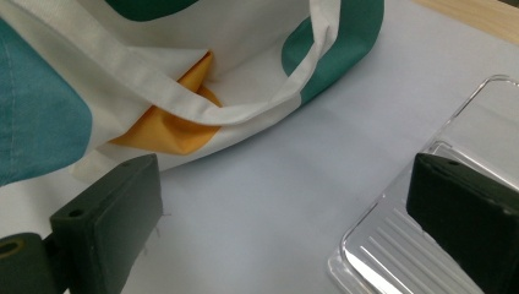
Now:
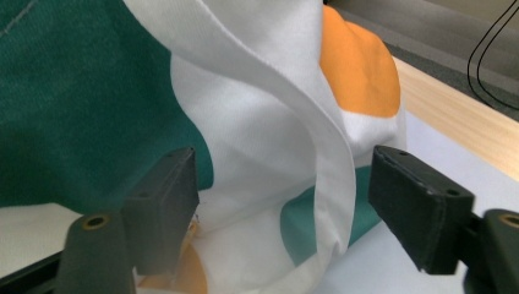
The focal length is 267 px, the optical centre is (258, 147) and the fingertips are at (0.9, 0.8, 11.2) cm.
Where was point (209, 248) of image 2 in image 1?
[223, 87]
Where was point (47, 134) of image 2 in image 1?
out of view
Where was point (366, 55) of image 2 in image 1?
out of view
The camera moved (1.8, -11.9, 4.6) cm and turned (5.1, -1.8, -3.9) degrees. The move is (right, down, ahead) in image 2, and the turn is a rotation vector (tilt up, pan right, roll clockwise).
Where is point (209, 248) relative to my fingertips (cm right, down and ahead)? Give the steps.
In image 1: (223, 87)
Lens distortion: small
Corrected for the turn = (223, 87) rotated by (-5.1, 1.8, 3.9) degrees = (235, 110)
Disparity in y = 110 - 248 = -138 px
Pixels from centre = 110 - 147 = -37 px
Depth = (focal length * move down - pixels from centre * move ahead) / disparity = (267 * (-11.9) - (-37) * 4.6) / (-138) = (-3177.3 - (-170.2)) / (-138) = -3007.1 / (-138) = 21.8 cm
Right of the camera = (x - centre x) * depth / focal length = (209 - 258) * 21.8 / 267 = -4.0 cm
Down from the camera = (y - centre y) * depth / focal length = (248 - 147) * 21.8 / 267 = 8.2 cm
Offset = (right, down, depth) - fingertips = (-4.0, 8.2, 21.8) - (0.9, 0.8, 11.2) = (-4.9, 7.4, 10.6) cm
Is that point where the fingertips would close? no
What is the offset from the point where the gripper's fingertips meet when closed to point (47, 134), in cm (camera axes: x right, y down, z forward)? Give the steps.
In image 1: out of view, so can't triangulate
Depth by eye: about 9.6 cm
Right of the camera: about -7.7 cm
Down from the camera: about -0.5 cm
Offset = (right, down, depth) - fingertips = (-7.7, -0.5, 9.6) - (0.9, 0.8, 11.2) = (-8.6, -1.3, -1.6) cm
Is that point where the fingertips would close? no
